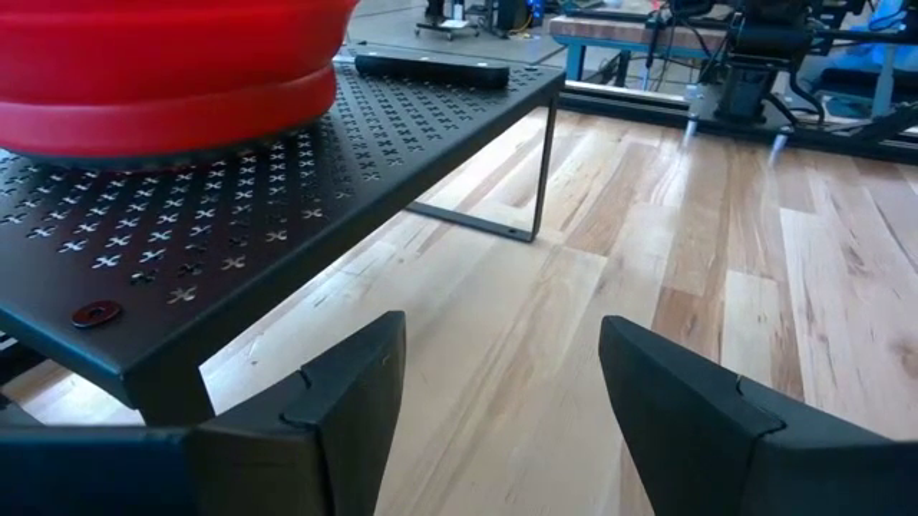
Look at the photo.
lateral gap to the slim dark knife near (431, 66) (mm; count right as positive): -31
Tool tip up/down in camera frame to the slim dark knife near (431, 66): up
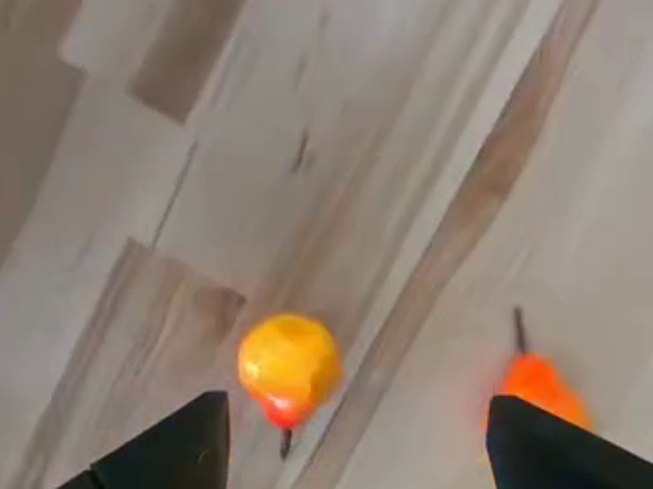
lateral gap to the thin dark stem near (520, 330) (mm; positive means right): 63
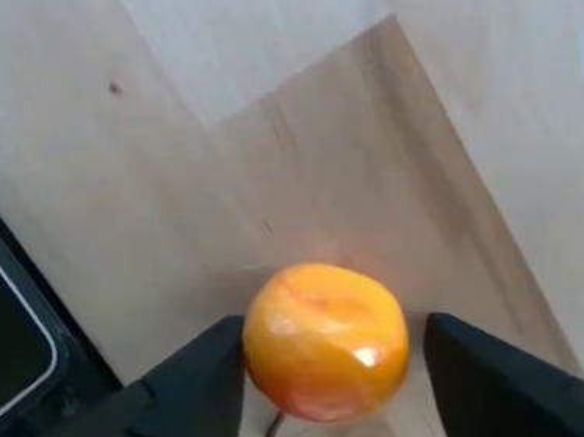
lateral gap to the orange fruit near (326, 343) (mm; use signs: + is right): -5
